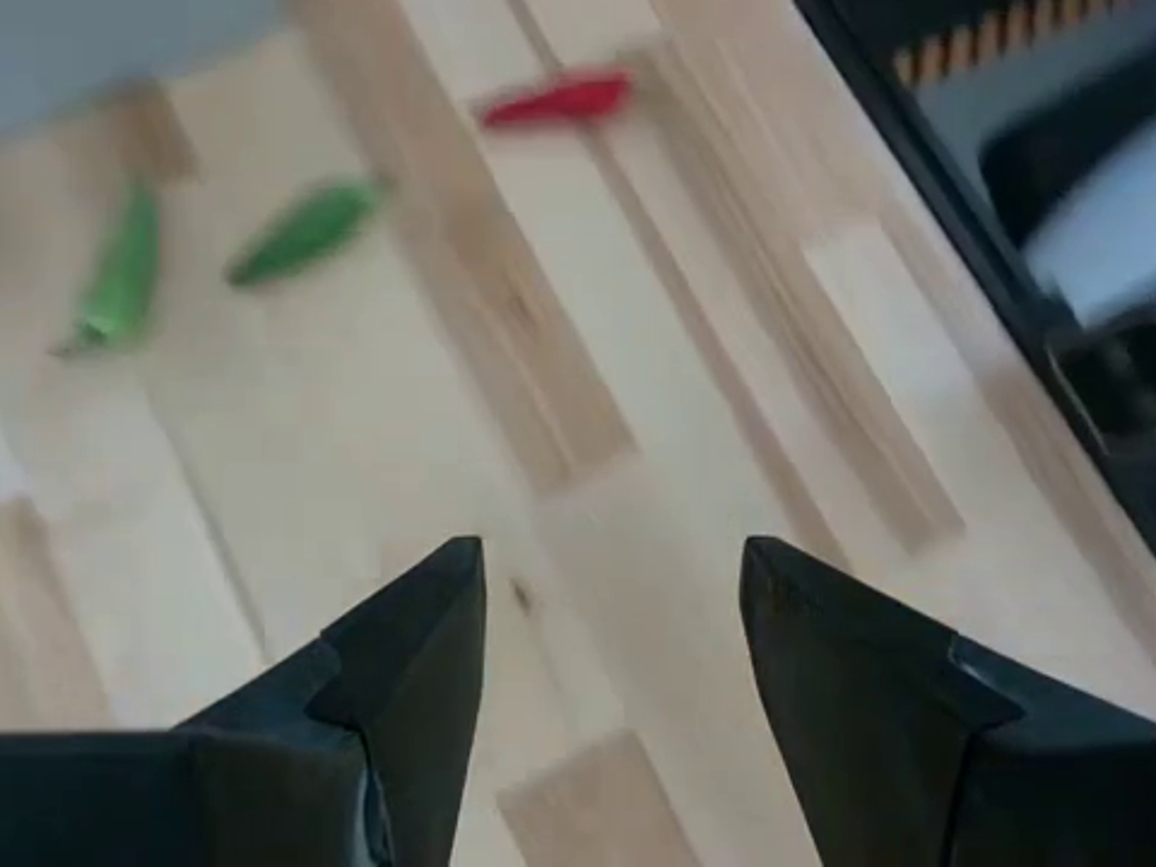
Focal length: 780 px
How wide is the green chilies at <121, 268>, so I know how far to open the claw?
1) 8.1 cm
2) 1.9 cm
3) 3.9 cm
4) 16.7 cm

2)

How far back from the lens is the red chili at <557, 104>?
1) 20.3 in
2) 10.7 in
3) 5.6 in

2)

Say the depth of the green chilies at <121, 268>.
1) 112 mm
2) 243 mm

2)

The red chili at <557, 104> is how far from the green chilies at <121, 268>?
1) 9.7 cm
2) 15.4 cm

2)

